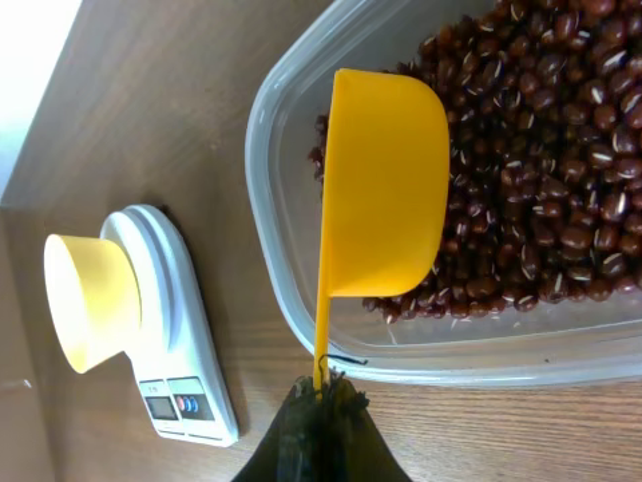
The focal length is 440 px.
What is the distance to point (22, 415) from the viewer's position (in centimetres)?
97.1

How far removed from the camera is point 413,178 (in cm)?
10.7

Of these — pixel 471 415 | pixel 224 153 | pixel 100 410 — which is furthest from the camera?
pixel 100 410

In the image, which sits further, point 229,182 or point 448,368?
point 229,182

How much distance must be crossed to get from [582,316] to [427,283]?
5.2 cm

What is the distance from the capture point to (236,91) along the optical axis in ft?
0.998

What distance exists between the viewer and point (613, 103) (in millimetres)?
112

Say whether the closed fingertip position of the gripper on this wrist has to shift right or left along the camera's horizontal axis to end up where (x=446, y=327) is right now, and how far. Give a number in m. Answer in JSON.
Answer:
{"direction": "right", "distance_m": 0.043}

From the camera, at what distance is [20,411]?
0.971m

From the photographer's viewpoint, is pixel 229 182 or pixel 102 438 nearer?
pixel 229 182

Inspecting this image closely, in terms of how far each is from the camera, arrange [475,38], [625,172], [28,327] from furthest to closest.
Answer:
1. [28,327]
2. [475,38]
3. [625,172]

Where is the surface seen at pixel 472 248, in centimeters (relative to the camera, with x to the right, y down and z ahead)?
(5.2, 0.3, 14.8)

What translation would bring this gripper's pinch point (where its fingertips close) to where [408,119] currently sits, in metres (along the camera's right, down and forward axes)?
(0.020, -0.065, 0.014)

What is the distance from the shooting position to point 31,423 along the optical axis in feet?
3.207

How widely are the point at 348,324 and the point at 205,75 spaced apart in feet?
0.806

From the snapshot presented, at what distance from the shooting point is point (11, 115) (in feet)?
2.253

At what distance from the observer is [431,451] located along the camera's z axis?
0.723 feet

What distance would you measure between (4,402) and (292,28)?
1.085 metres

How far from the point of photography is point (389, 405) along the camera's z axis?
237 mm

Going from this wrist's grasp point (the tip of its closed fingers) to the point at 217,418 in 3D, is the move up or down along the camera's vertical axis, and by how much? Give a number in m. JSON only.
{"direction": "down", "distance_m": 0.107}

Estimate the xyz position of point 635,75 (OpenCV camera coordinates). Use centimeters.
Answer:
(8.0, -4.2, 10.7)

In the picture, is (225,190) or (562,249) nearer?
(562,249)

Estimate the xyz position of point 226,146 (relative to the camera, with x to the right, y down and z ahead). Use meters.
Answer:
(-0.069, -0.069, 0.320)

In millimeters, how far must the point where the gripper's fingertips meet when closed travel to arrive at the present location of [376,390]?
158

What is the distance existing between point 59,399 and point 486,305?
93.2cm

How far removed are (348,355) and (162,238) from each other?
25.5cm

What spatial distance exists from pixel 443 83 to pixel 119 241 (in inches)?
12.78
